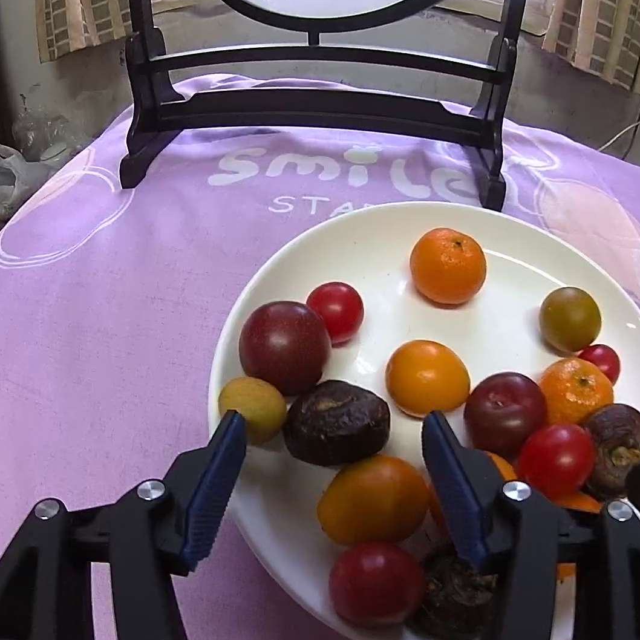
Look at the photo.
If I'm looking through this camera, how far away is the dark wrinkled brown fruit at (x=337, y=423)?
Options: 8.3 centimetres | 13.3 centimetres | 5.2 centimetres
13.3 centimetres
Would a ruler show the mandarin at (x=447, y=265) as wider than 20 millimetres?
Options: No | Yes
Yes
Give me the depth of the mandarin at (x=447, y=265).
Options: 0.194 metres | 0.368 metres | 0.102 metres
0.194 metres
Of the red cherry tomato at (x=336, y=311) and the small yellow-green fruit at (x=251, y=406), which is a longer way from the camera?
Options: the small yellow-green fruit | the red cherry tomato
the red cherry tomato
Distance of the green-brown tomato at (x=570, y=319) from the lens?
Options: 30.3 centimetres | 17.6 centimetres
17.6 centimetres
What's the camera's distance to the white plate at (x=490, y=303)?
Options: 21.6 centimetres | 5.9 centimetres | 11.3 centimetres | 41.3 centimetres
21.6 centimetres
